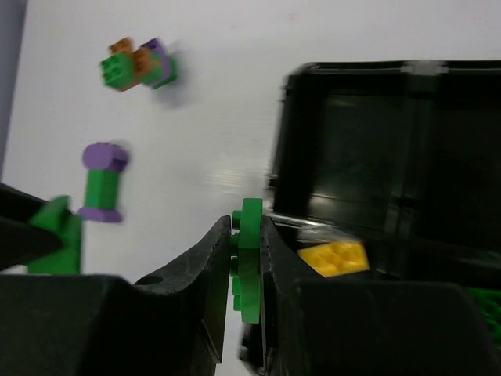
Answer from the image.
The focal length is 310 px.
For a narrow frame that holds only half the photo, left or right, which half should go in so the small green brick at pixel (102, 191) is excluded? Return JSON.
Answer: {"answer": "right"}
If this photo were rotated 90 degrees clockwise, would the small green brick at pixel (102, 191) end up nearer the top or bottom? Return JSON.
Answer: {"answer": "top"}
